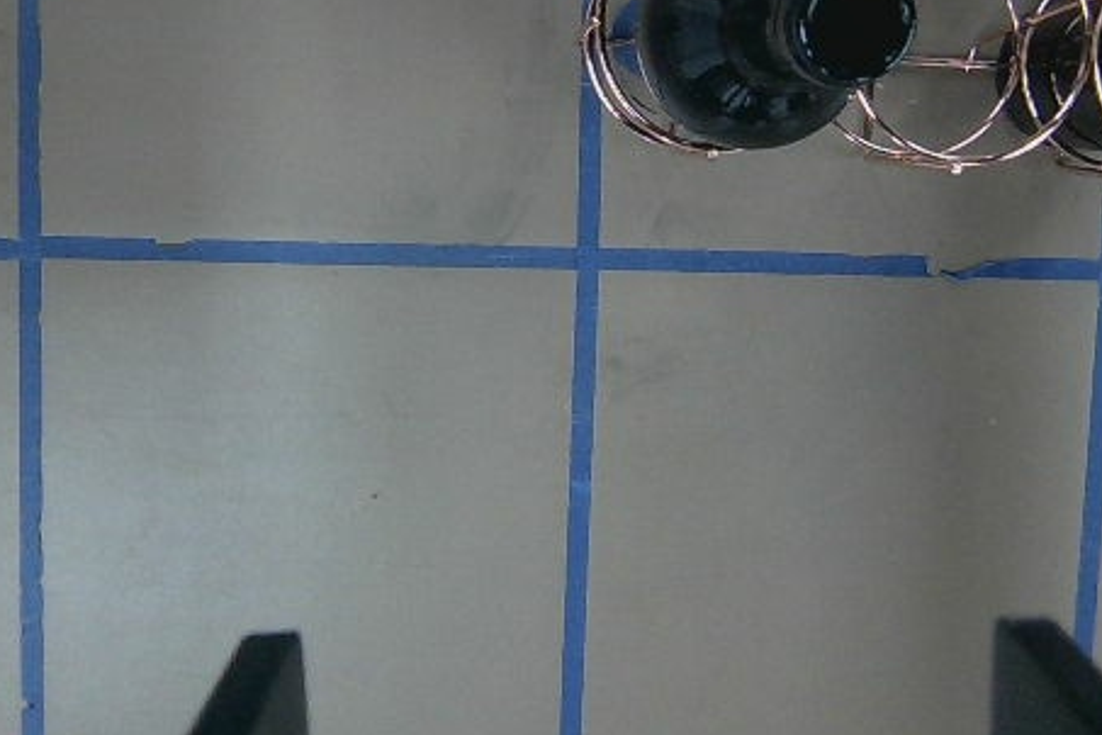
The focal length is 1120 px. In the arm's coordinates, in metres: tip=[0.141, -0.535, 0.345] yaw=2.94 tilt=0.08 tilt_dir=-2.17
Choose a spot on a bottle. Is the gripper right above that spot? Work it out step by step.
Bottle: at (765, 25)
Where the gripper would land: (565, 346)
Gap right in the image ≈ 0.044 m
Gap up in the image ≈ 0.106 m
Image right, in the arm's axes = (cos(yaw), sin(yaw)) = (cos(2.94), sin(2.94)) = (-0.980, 0.200)
Image up, in the arm's axes = (-sin(yaw), cos(yaw)) = (-0.200, -0.980)
Move = gap right · image right + gap up · image up = 0.044 · (-0.980, 0.200) + 0.106 · (-0.200, -0.980) = (-0.064, -0.095) m
New position = tip + move = (0.141, -0.535) + (-0.064, -0.095) = (0.077, -0.630) m
Length of the move = √((-0.064)² + (-0.095)²) = 0.115 m
Lined up (within 0.02 m)? 0.115 ≥ 0.02, so no
